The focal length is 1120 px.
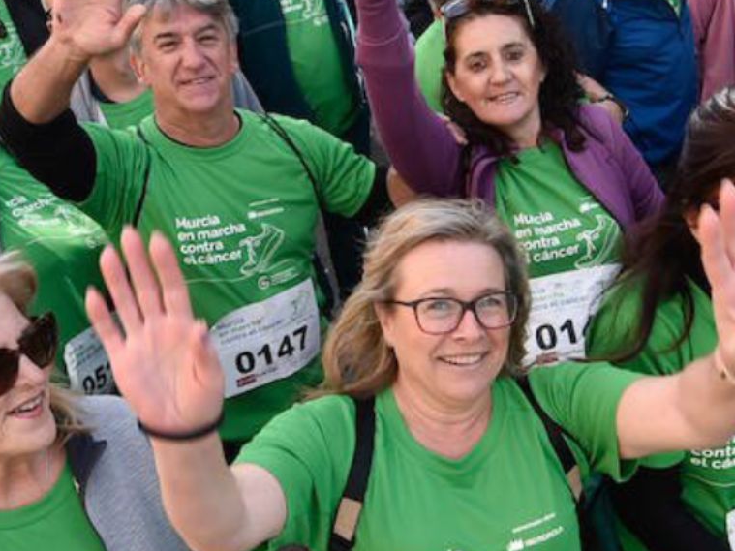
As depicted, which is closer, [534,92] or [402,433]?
[402,433]

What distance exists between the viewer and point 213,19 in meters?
3.11

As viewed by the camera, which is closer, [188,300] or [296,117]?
[188,300]

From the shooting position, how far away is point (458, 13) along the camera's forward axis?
3.13 m

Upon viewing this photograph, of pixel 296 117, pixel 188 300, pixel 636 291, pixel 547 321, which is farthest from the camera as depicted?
pixel 296 117

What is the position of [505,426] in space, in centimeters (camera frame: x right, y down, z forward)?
(26, 29, 211)

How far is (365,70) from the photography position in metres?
2.84

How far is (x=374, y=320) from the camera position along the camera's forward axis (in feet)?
7.18

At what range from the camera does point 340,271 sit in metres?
4.38

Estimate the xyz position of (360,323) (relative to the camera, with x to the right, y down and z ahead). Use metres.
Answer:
(-0.01, 0.10, 2.20)

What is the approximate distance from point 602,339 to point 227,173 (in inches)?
47.2

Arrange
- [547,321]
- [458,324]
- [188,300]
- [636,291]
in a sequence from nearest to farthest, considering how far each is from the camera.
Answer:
[188,300], [458,324], [636,291], [547,321]

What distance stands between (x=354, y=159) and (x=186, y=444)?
1.88 meters

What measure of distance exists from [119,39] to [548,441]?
4.44 ft

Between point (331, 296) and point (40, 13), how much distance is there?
8.55 feet

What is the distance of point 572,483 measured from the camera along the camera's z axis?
2.12m

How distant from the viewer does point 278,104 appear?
16.0ft

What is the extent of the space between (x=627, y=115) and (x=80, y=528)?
9.04 feet

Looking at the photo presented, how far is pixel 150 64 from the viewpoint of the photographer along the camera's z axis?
3.09 m

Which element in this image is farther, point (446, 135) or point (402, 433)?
point (446, 135)

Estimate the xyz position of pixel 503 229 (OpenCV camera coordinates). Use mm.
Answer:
(264, -88, 2175)

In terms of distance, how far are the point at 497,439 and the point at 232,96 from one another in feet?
5.61

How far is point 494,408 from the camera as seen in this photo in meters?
2.14
